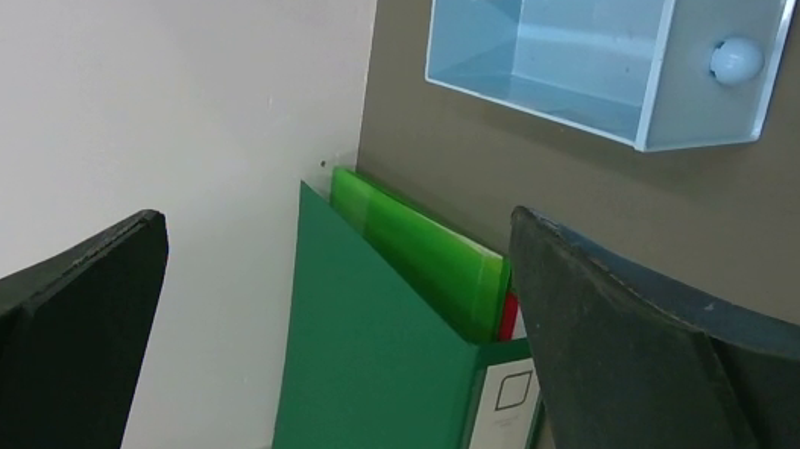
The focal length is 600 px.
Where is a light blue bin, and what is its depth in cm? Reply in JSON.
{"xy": [601, 47], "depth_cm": 33.7}
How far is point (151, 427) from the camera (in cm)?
59.9
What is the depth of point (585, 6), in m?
0.347
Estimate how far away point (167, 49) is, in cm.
51.0
